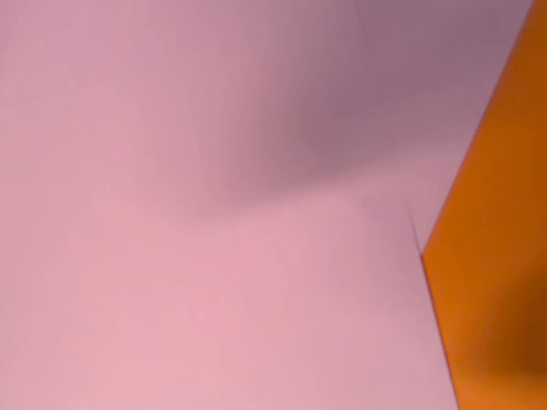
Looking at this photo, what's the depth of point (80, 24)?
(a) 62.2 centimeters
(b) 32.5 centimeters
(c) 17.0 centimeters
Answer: (c) 17.0 centimeters
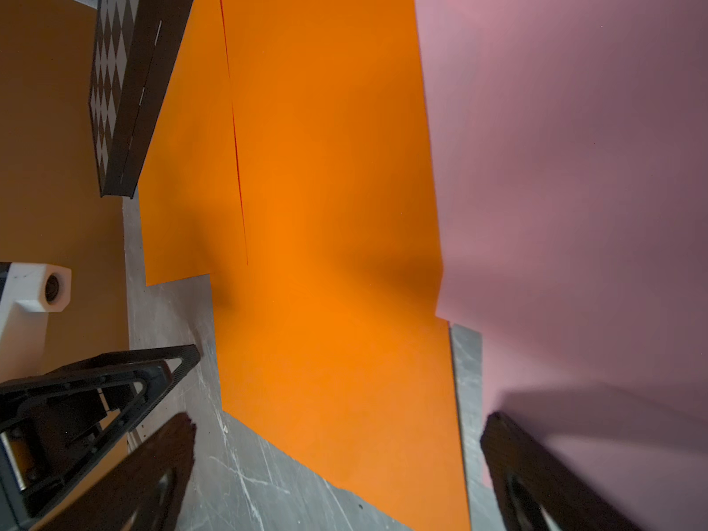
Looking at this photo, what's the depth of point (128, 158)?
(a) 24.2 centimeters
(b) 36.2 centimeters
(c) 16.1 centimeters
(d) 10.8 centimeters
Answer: (b) 36.2 centimeters
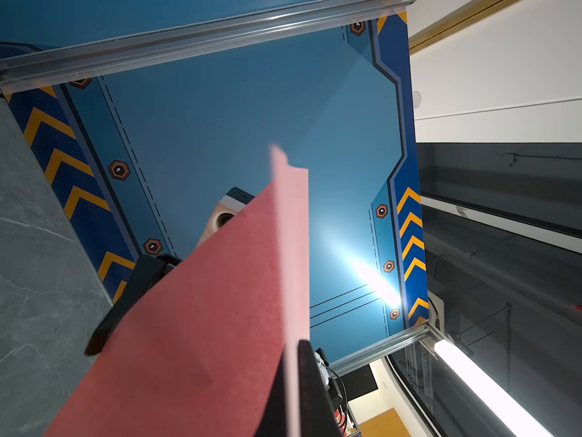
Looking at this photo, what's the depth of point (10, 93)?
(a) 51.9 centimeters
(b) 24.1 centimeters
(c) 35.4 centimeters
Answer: (a) 51.9 centimeters
